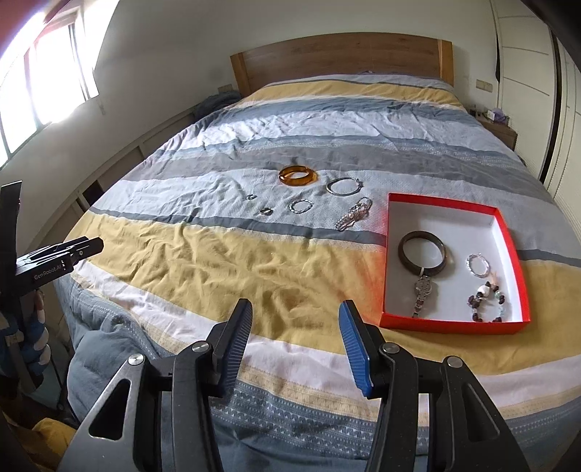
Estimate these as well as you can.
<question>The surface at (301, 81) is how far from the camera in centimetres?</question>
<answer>124.6</answer>
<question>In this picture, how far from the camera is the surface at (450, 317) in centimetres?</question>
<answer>21.3</answer>
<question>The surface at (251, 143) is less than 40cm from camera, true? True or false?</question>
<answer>false</answer>
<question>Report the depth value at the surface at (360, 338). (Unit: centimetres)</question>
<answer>8.2</answer>
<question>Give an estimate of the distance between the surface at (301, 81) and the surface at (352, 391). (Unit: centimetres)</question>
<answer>167.9</answer>
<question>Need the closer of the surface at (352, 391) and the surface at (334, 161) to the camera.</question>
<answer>surface at (352, 391)</answer>
